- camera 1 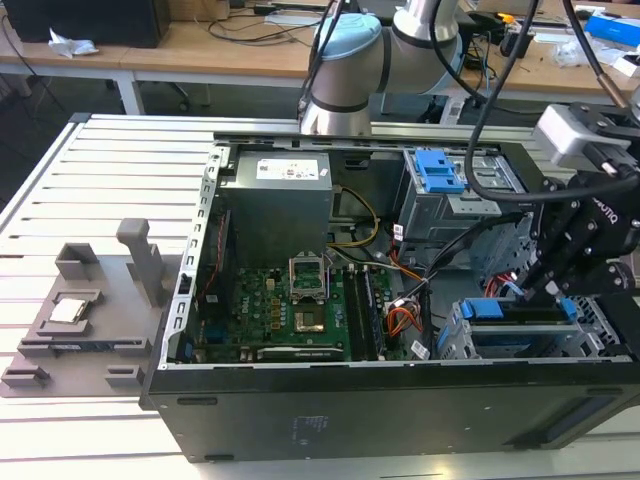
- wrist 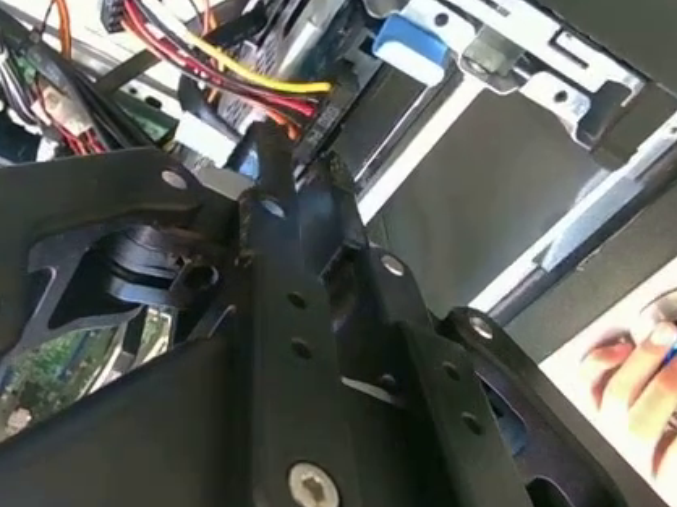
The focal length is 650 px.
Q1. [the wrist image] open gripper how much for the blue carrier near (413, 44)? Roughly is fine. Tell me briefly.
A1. Just about 11 mm.

